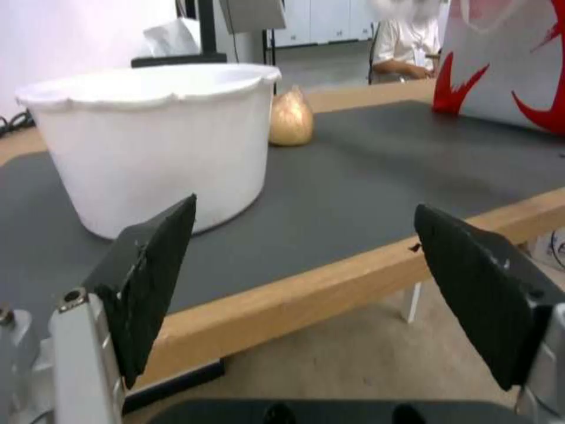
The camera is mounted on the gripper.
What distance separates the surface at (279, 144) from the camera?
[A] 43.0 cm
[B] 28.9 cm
A
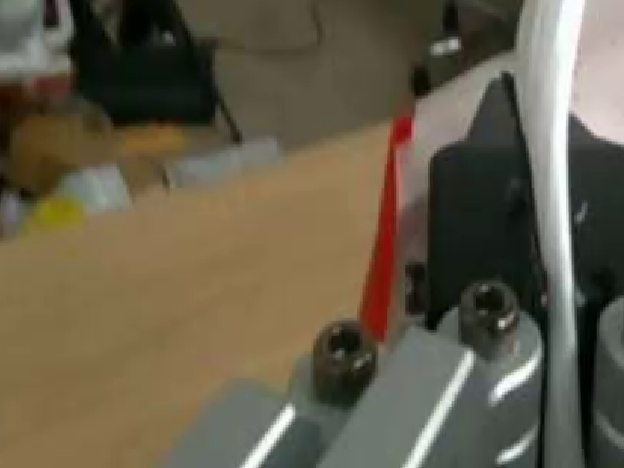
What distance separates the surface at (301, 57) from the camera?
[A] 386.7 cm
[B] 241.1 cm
B
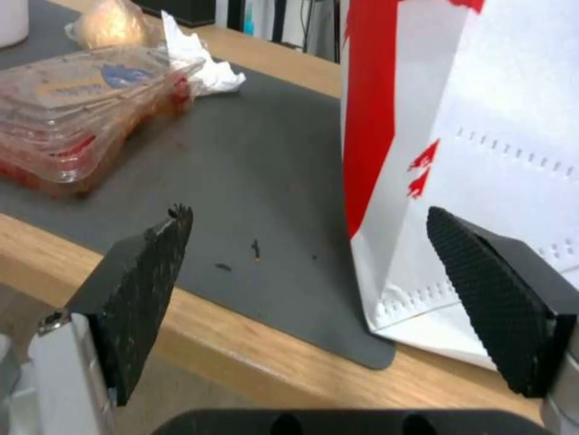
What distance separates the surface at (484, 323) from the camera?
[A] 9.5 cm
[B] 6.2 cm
A
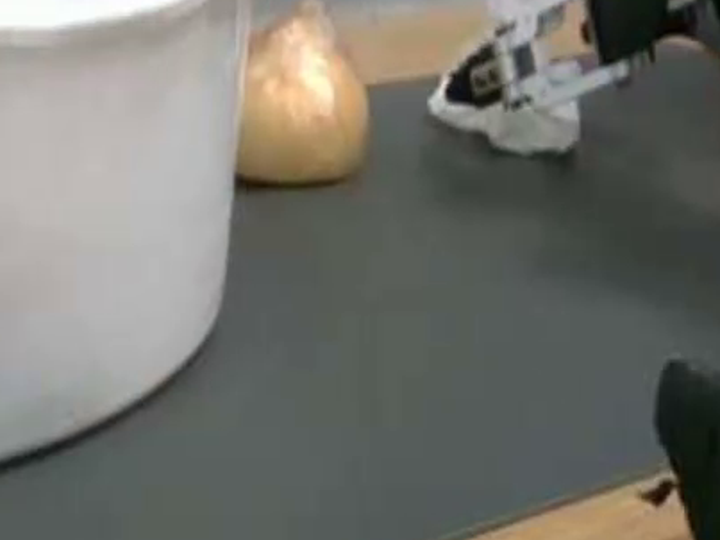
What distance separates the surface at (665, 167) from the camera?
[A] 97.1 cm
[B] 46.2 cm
B
